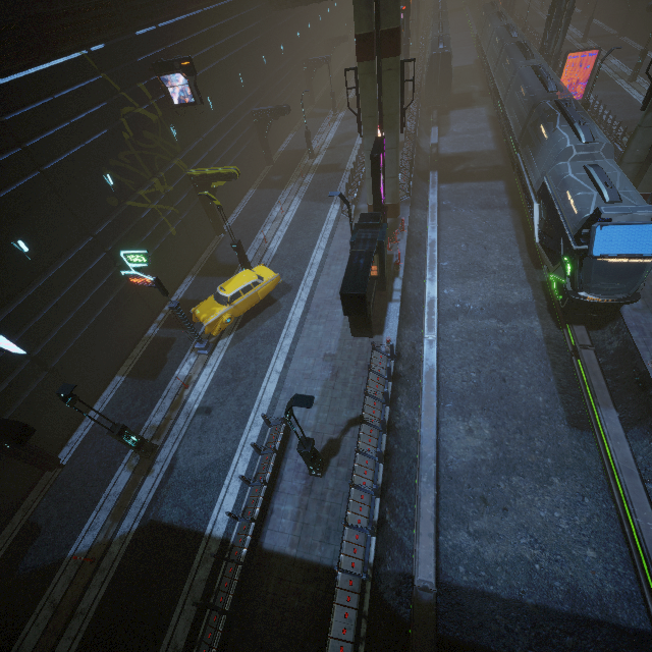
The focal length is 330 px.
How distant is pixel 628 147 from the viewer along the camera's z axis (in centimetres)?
1744

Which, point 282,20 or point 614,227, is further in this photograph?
point 282,20

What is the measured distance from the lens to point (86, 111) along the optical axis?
15367 mm

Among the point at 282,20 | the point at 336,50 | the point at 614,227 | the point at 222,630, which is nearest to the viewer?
the point at 222,630

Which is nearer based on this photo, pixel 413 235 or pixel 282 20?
pixel 413 235

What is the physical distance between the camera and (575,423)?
13.3 metres

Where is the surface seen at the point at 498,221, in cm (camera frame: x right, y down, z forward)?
(1208, -731, 2281)

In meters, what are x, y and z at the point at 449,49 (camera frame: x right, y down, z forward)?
(14.61, -32.64, 38.47)

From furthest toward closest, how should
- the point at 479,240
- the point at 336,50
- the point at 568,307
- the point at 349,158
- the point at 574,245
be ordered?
the point at 336,50 > the point at 349,158 > the point at 479,240 > the point at 568,307 > the point at 574,245

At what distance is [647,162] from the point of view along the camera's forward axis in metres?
17.8

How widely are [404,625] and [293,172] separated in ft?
106

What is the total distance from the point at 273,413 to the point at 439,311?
34.9 ft

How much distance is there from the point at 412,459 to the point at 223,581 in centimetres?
787

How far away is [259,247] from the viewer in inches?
933

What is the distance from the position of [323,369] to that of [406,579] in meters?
8.49

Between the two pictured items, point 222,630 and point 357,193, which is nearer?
point 222,630

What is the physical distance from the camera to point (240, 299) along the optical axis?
1762 cm

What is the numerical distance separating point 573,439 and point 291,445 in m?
11.2

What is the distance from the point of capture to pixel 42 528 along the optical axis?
13.0 m

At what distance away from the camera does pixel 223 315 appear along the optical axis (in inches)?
682

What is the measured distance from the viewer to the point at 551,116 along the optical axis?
68.9 feet

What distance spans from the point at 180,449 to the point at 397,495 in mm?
9291

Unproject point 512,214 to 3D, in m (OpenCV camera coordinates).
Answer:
(13.23, -7.90, 23.08)
